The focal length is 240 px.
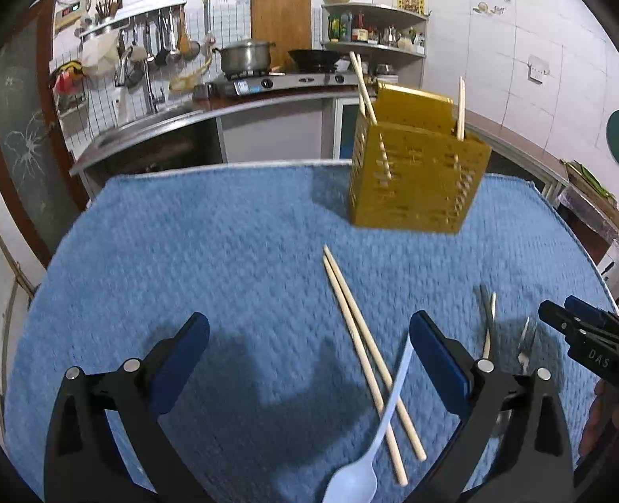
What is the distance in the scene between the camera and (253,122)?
0.920 metres

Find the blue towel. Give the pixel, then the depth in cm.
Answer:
[229, 251], 25.4 cm

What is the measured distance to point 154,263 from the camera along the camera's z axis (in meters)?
0.236

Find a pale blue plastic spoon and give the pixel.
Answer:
(356,481)

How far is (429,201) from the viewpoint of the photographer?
25.4cm

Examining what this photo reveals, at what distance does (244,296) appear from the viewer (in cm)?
21.6

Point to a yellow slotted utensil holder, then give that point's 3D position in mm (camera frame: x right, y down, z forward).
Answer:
(415,180), at (113, -75, 237)

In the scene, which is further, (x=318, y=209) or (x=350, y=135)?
(x=350, y=135)

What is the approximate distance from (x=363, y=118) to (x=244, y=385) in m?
0.272

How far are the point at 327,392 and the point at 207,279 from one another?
6.05 inches

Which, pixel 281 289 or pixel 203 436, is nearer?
pixel 203 436

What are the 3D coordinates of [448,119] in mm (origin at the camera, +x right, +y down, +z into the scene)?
(180, -168, 245)

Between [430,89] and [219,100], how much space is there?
141.2 centimetres

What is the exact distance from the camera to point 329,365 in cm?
17.3

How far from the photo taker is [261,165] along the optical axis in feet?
1.290

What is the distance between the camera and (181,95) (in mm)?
999

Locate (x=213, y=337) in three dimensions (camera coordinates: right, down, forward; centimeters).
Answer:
(-8.0, 7.2, 18.5)

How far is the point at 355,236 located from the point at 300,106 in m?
0.989

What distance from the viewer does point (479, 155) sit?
20.5cm

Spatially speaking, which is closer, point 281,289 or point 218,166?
point 281,289
